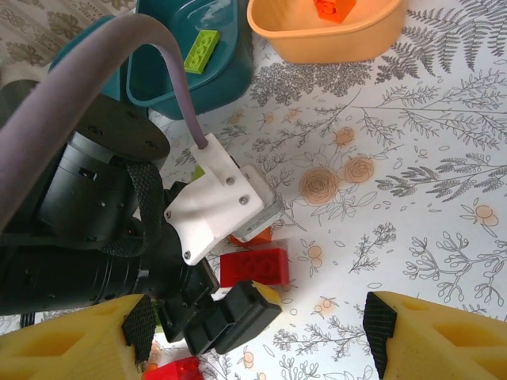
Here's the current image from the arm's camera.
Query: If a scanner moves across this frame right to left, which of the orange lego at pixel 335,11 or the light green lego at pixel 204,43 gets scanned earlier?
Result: the orange lego
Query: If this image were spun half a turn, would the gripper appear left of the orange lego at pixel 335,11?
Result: no
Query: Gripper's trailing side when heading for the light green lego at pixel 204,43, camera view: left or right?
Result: right
